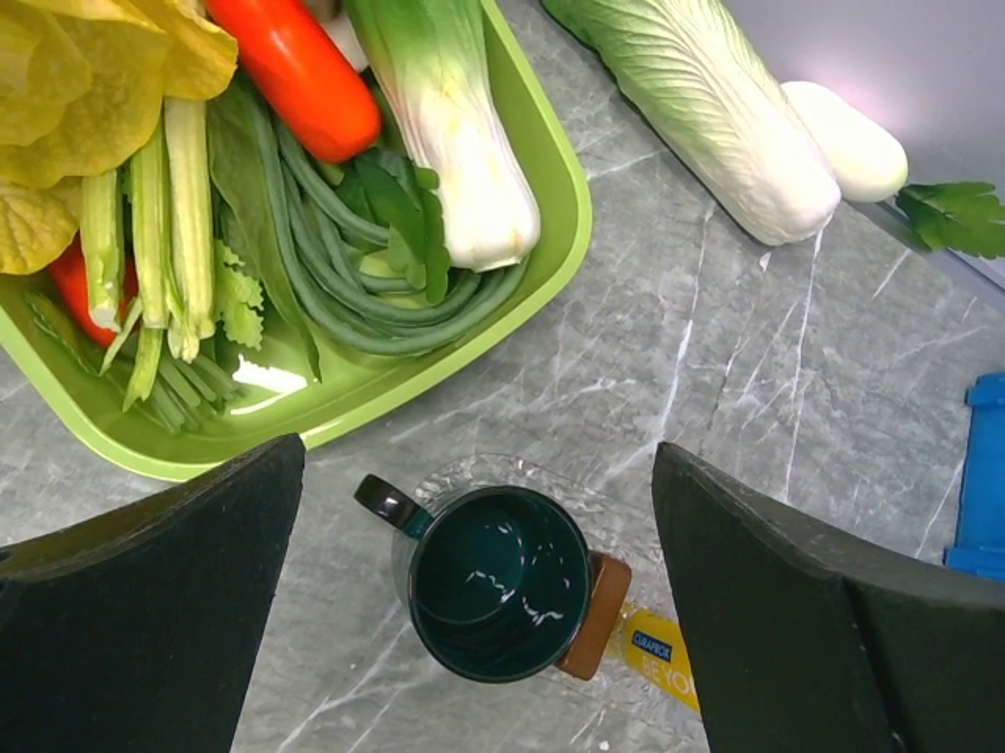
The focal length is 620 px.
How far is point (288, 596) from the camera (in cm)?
33.5
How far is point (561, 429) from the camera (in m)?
0.398
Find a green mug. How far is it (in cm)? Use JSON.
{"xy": [490, 560], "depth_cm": 35.8}
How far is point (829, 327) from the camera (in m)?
0.478
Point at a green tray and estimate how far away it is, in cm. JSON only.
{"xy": [354, 407], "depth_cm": 29.0}
